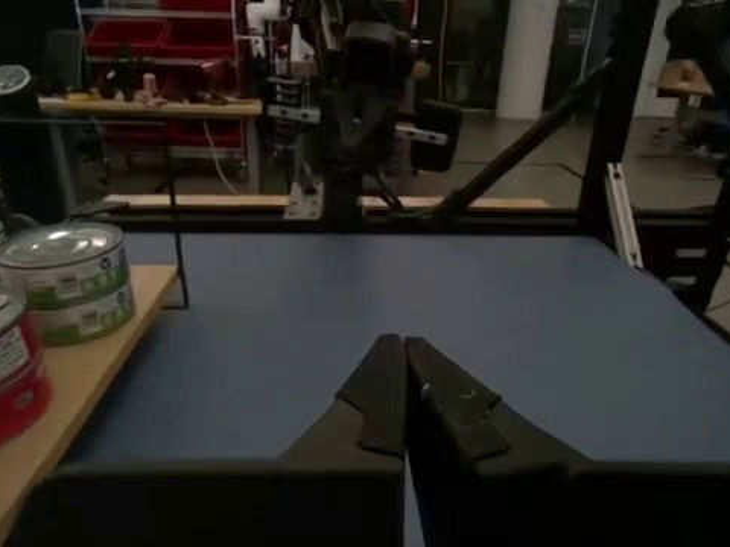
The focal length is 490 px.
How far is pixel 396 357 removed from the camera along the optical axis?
92mm

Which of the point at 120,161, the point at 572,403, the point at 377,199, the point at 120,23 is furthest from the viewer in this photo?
the point at 120,161

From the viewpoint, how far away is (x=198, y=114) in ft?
8.270

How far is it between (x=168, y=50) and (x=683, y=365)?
366.8cm

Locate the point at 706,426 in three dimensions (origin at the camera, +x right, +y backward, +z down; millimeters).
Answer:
(253, -360, 113)

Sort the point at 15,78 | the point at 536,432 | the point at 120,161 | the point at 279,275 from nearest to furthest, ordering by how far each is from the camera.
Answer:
the point at 536,432, the point at 279,275, the point at 15,78, the point at 120,161

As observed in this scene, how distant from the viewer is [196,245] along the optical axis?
2.103 ft

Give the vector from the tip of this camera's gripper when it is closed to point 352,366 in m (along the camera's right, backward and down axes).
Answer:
(-0.021, -0.306, 0.059)

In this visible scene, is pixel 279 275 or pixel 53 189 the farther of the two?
pixel 53 189

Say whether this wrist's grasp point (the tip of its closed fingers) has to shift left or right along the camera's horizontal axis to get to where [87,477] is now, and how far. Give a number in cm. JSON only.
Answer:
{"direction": "left", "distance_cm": 3.0}

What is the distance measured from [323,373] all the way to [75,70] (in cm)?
348.4

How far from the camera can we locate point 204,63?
2.893 metres

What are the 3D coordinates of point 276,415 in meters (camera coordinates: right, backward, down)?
(-0.065, -0.358, 0.104)

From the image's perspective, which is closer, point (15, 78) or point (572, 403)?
point (572, 403)

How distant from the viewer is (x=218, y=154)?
11.320ft

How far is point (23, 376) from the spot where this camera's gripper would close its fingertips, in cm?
26.1

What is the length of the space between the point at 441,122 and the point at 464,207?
0.253 metres

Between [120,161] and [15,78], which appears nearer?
[15,78]

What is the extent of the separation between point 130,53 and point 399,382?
12.449 feet

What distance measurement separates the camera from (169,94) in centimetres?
283.6

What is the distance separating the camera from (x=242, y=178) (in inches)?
137.17

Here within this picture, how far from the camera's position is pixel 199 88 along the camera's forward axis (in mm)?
2907

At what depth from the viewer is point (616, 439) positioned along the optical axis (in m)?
0.344

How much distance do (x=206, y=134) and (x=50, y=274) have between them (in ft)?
11.072

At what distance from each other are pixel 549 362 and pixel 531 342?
31mm

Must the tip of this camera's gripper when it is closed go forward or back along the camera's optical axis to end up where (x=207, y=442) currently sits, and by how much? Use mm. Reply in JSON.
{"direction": "forward", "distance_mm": 222}

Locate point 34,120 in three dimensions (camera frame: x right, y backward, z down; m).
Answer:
(-0.839, -1.241, -0.387)
